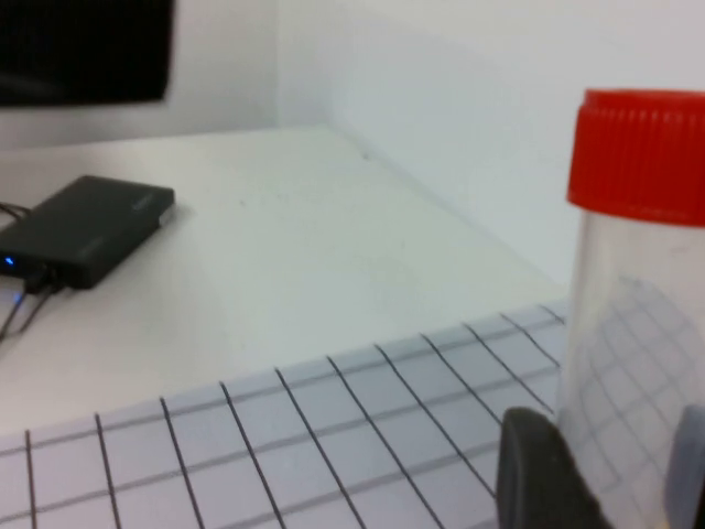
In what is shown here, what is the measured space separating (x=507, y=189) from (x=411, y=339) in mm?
191

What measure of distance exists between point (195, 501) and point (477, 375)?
0.199m

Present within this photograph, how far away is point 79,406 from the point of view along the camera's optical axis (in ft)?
1.357

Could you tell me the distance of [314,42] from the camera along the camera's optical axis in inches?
33.24

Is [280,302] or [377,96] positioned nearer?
[280,302]

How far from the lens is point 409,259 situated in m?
0.593

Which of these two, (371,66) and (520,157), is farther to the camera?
(371,66)

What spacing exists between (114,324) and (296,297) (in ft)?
0.453

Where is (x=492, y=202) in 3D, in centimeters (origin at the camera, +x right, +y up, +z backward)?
(13.7, 6.4, -61.1)

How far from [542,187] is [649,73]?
5.20 inches

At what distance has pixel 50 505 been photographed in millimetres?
344

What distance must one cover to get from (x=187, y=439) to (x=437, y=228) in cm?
34.5

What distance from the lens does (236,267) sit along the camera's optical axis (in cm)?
56.5

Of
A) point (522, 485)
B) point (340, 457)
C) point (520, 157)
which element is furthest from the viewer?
point (520, 157)

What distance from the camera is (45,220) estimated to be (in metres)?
0.566

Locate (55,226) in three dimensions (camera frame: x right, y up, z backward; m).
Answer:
(-0.240, 0.038, -0.560)

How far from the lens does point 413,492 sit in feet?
1.169

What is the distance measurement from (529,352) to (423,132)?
29.5 cm

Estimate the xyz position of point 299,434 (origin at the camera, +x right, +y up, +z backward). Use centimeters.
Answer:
(-2.6, -9.6, -39.2)

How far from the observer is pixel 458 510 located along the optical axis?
347 mm

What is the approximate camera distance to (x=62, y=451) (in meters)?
0.379

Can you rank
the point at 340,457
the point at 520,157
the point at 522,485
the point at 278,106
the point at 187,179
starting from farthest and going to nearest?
the point at 278,106
the point at 187,179
the point at 520,157
the point at 340,457
the point at 522,485

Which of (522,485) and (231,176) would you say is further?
(231,176)
